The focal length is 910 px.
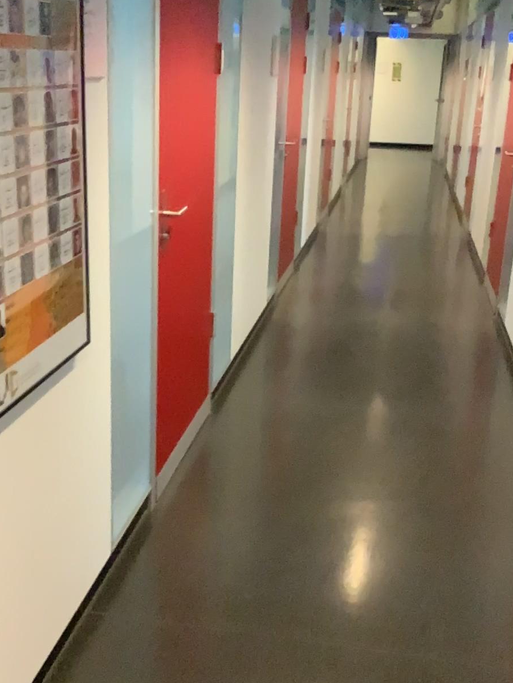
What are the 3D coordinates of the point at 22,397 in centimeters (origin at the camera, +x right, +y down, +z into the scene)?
(-51, 12, 201)

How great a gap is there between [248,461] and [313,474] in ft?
0.92

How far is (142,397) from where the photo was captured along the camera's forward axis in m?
3.13

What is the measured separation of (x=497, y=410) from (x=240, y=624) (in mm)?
2197

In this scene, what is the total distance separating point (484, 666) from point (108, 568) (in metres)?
1.18

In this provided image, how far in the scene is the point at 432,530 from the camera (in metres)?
3.23

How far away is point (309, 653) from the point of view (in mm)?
2515

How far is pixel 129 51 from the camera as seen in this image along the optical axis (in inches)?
107

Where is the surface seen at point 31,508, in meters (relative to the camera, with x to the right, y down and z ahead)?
(-0.53, 0.39, 2.14)

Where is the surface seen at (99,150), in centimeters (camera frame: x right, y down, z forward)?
(-39, -47, 227)

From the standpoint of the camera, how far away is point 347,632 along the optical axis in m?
2.62

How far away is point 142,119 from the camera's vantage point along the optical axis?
288 centimetres

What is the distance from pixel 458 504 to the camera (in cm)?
344

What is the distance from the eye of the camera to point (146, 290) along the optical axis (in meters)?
3.07

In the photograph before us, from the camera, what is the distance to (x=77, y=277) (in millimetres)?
2281
